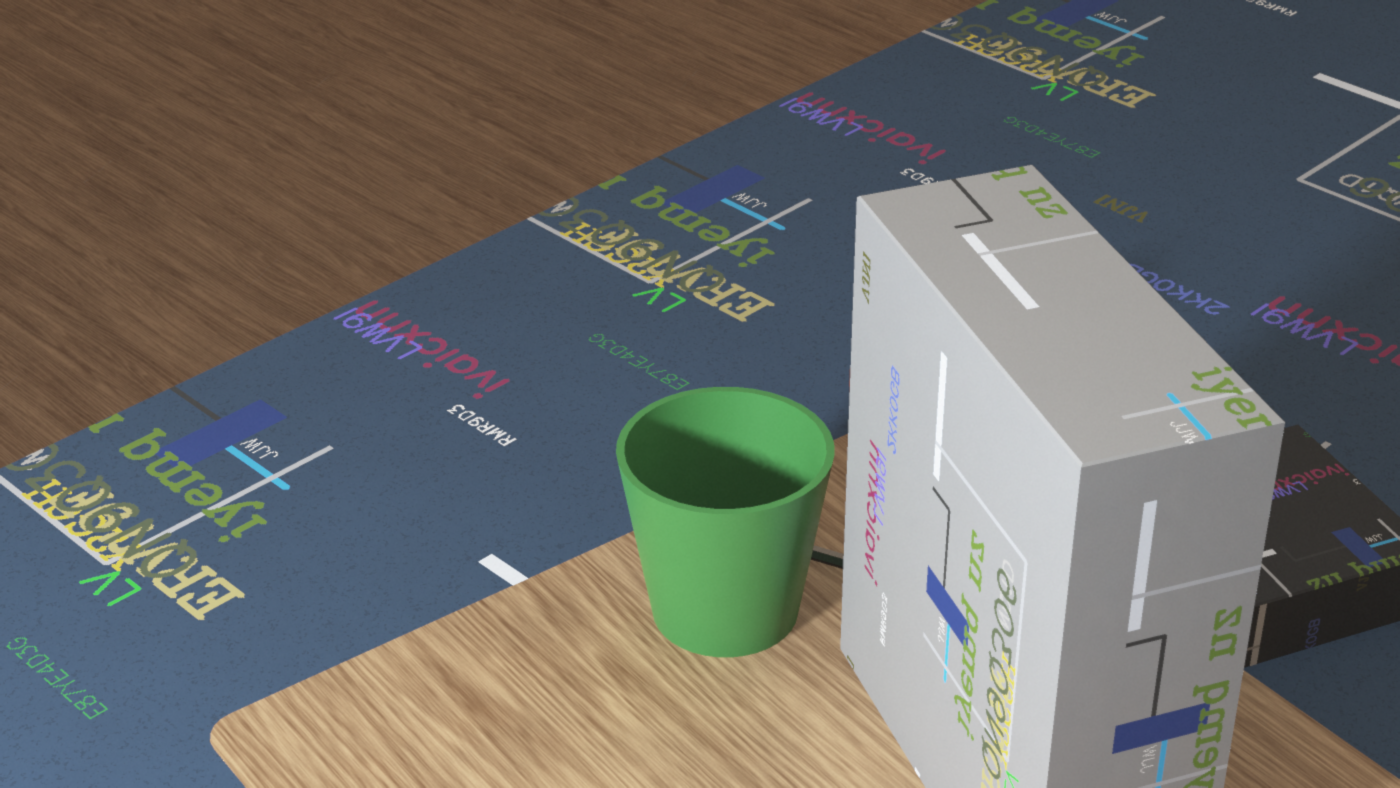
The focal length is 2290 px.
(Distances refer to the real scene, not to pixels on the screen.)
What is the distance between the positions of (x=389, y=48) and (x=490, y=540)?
2.005 m

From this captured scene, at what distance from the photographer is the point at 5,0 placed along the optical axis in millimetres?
2959

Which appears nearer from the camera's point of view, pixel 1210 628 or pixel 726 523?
pixel 1210 628

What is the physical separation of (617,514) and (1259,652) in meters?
0.258

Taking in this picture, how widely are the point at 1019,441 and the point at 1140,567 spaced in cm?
4.9

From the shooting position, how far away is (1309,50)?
127.4 centimetres

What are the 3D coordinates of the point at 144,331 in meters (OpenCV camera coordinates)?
(-0.558, -0.063, 2.301)

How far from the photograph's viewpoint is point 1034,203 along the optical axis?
74.1 centimetres

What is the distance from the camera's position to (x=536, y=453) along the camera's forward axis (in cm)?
96.2

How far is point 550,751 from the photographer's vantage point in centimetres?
81.2

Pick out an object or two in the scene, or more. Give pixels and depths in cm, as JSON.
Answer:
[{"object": "cup", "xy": [725, 554], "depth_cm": 81.4}]

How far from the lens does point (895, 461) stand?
29.92 inches

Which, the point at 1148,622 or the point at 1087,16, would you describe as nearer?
the point at 1148,622

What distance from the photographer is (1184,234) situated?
3.636 ft

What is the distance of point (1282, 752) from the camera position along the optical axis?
80.9 centimetres

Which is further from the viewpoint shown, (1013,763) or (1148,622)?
(1013,763)

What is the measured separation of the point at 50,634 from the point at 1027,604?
39.3 centimetres

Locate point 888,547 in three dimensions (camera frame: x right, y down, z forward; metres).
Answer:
(0.064, 0.053, 0.783)
